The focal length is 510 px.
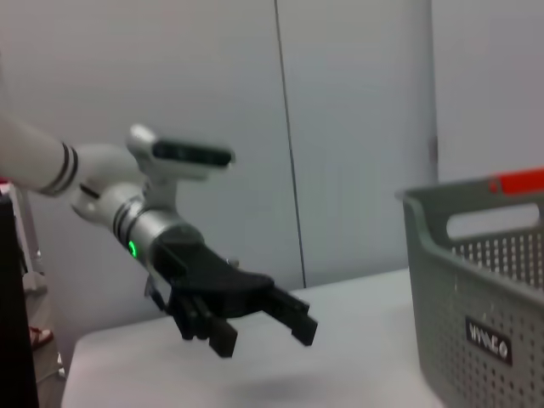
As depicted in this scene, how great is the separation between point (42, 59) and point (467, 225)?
71.6 centimetres

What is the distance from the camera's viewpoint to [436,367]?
49.2 cm

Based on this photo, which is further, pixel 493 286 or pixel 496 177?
pixel 496 177

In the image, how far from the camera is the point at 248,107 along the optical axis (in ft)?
2.78

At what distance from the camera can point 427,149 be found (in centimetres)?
89.1

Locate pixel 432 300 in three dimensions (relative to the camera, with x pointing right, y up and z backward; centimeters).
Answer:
(14.2, -8.8, -47.7)

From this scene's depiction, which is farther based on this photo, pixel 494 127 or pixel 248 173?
pixel 248 173

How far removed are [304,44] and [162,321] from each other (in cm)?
50.2

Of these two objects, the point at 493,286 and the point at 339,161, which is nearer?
the point at 493,286

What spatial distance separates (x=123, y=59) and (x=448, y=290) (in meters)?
0.60

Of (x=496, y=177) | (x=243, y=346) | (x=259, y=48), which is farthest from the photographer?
(x=259, y=48)

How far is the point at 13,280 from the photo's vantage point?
0.65 meters

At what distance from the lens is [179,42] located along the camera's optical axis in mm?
806

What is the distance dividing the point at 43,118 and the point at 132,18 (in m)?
0.20

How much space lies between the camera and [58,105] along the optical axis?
789mm

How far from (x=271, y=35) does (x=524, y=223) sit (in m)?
0.48

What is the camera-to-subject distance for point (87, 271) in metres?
0.84

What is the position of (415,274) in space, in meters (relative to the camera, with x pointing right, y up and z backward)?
(0.135, -0.068, -0.507)

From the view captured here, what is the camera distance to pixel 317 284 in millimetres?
929

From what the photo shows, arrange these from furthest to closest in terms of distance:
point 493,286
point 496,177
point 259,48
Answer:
point 259,48 > point 496,177 > point 493,286

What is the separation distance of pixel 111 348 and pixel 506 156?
62.4 cm

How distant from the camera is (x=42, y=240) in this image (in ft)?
2.69

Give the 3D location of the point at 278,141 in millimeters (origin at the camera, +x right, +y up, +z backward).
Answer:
(1, 108, -866)
